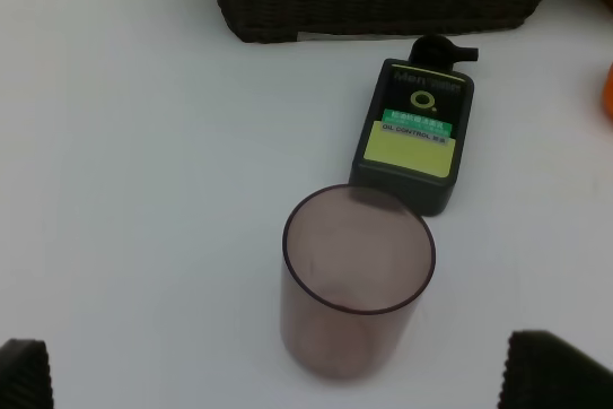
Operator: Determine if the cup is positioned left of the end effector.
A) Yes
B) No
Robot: B
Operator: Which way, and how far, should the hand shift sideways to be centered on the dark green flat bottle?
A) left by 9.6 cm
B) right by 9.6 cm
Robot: B
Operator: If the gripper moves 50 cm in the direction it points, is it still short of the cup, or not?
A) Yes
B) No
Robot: B
